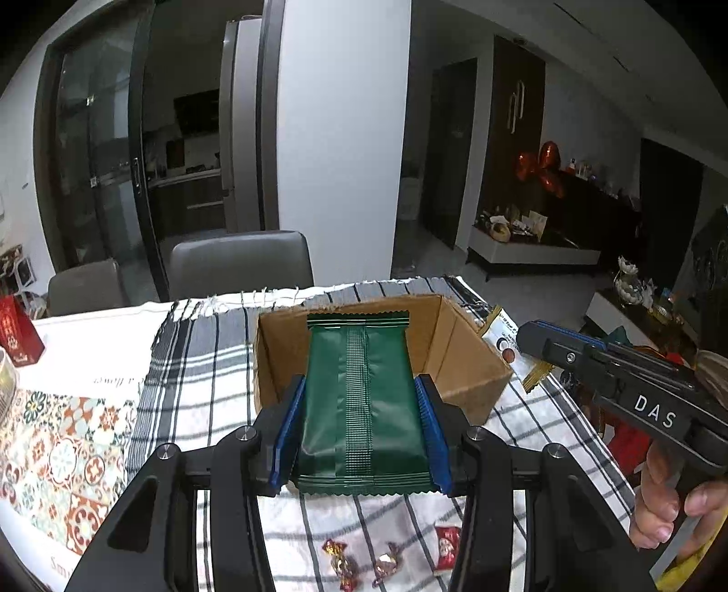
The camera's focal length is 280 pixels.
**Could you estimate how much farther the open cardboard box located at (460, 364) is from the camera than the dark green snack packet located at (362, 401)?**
Approx. 22.2 cm.

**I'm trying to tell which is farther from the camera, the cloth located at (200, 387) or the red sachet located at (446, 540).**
The cloth.

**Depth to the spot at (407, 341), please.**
Approx. 37.1 cm.

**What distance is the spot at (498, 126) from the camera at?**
Approx. 181.3 cm.

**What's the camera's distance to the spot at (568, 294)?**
Approx. 220.5 cm.

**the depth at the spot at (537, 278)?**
Approx. 242.1 cm.

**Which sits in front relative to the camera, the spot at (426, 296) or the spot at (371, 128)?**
The spot at (426, 296).

